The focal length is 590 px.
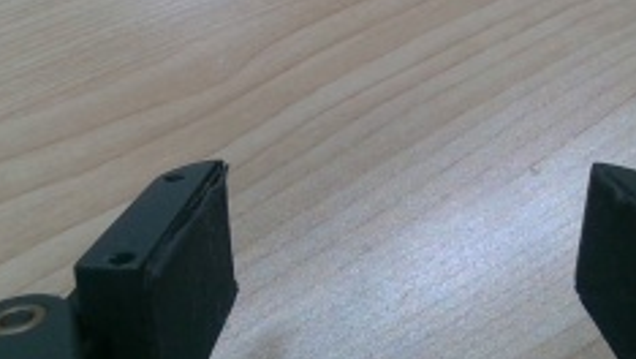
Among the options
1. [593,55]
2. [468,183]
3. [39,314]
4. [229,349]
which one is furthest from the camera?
[593,55]

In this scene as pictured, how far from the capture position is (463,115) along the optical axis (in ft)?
0.53

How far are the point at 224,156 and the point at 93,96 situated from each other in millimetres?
43

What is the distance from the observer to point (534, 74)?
168mm

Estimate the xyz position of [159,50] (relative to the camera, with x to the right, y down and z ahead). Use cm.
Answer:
(-4.6, -3.7, 17.9)

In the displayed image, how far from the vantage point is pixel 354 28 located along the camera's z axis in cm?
18.1

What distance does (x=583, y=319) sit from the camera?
12.8 cm

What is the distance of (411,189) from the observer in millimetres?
149

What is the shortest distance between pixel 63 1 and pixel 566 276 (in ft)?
0.55

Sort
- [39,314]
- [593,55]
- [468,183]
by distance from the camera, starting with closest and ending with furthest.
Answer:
[39,314]
[468,183]
[593,55]

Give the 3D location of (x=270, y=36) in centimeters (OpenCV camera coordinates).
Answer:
(-1.4, -4.2, 18.0)

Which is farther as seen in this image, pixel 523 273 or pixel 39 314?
pixel 523 273

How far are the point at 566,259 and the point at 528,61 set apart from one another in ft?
0.21

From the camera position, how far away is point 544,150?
0.15 metres

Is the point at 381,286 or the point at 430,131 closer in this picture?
the point at 381,286

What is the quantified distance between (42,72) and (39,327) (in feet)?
0.40

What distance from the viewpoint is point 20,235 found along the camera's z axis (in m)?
0.15

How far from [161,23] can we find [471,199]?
0.351ft

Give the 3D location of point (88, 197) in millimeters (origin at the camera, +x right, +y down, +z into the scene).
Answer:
(-57, 5, 152)

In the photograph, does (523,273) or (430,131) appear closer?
(523,273)

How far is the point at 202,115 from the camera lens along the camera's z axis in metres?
0.17

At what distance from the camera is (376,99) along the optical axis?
0.17 meters
